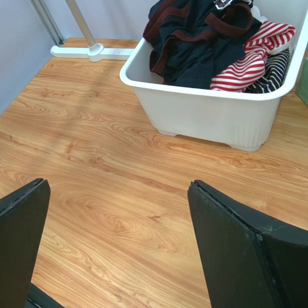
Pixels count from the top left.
Left/right offset of the white bin at (207, 115) with respect to the end effector? Tell me briefly.
=> Looks like 0.149m right.
Left or right: where is the navy garment at (188, 45) relative to the jaws? Tell me briefly.
=> I'm going with right.
Along the tool's pointing axis, how far past the tip is the navy garment at (188, 45)? Tell me briefly.
=> 0.352m from the fingertips.
How far must I push the gripper forward so the fingertips line up with the white bin at (207, 115)? Tell me briefly.
=> That'd be 0.258m.
